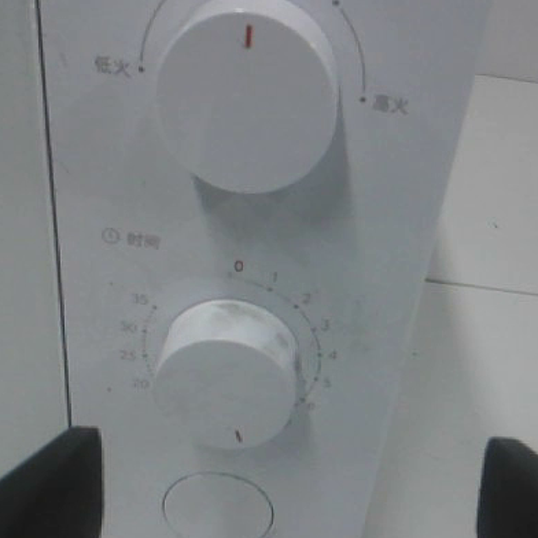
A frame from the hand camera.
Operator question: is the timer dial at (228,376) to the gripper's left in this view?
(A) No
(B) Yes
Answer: (B)
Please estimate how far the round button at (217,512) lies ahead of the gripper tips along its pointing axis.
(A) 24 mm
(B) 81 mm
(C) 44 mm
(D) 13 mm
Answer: (B)
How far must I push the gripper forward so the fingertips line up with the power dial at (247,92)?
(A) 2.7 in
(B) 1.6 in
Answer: (B)
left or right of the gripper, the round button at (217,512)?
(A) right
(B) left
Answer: (B)
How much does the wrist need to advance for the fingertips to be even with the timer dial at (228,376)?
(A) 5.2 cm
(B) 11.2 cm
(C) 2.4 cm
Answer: (A)
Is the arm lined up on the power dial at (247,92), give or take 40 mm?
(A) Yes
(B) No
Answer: (B)
